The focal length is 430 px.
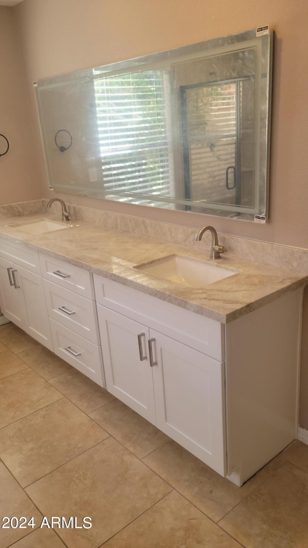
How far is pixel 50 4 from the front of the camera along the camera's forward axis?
111 inches

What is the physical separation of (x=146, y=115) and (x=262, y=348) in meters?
1.38

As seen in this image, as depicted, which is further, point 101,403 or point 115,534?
point 101,403

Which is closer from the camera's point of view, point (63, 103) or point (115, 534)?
point (115, 534)

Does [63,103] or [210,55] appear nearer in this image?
[210,55]

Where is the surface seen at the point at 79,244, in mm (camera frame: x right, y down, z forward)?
(-436, -173, 2531)

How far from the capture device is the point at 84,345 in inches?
96.7

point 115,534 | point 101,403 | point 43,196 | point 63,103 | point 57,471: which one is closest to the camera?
point 115,534

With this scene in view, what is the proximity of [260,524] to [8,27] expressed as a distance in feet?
11.5

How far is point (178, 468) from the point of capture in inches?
77.4

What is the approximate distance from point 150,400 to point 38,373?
1.09m

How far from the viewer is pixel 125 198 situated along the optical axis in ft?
8.72

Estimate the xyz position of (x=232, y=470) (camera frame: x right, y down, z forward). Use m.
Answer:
(0.32, 0.80, 1.77)

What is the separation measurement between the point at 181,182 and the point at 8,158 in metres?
1.78

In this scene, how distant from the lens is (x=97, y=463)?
204cm

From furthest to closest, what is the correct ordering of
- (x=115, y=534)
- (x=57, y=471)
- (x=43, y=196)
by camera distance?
1. (x=43, y=196)
2. (x=57, y=471)
3. (x=115, y=534)

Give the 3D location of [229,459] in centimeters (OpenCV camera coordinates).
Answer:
(30, 74, 173)

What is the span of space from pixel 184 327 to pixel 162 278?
0.26 meters

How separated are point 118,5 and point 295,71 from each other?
121 cm

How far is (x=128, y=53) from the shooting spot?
92.8 inches

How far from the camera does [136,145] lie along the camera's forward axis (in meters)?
2.47

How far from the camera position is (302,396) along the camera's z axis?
2006mm

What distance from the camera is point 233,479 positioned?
1857mm
